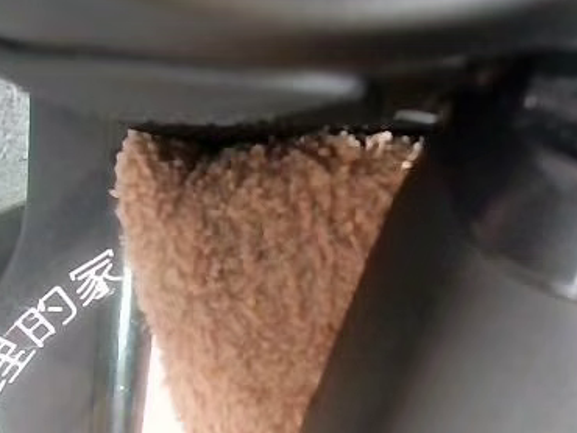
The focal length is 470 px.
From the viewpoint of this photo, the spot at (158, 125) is 0.093 metres away.
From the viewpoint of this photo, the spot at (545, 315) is 0.059 metres away.
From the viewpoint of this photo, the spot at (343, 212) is 0.085 metres away.
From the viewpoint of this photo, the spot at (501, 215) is 0.060 metres away.
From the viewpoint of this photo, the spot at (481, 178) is 0.061 metres away.
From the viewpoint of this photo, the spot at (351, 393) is 0.073 metres away.
